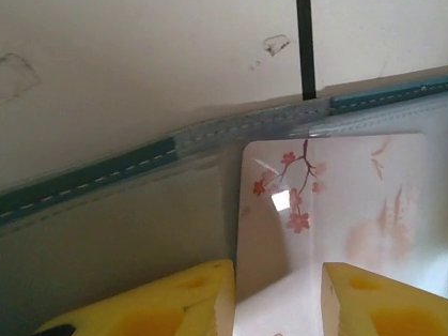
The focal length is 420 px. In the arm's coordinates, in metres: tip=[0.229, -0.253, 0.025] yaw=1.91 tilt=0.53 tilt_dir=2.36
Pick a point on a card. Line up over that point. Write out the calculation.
Card: pixel (349, 211)
Going straight down, the gripper lands at: (252, 254)
Offset right in the picture ≈ 0.029 m
Offset up in the picture ≈ 0.006 m
Picture right, in the arm's axes = (cos(yaw), sin(yaw)) = (cos(1.91), sin(1.91)) = (-0.333, 0.943)
Picture up, in the arm's axes = (-sin(yaw), cos(yaw)) = (-0.943, -0.333)
Move = offset right · picture right + offset up · picture up = 0.029 · (-0.333, 0.943) + 0.006 · (-0.943, -0.333) = (-0.015, 0.025) m
New position = tip + move = (0.229, -0.253) + (-0.015, 0.025) = (0.214, -0.228) m
Length of the move = √((-0.015)² + 0.025²) = 0.029 m
Already lined up (within 0.02 m)? 0.029 ≥ 0.02, so no
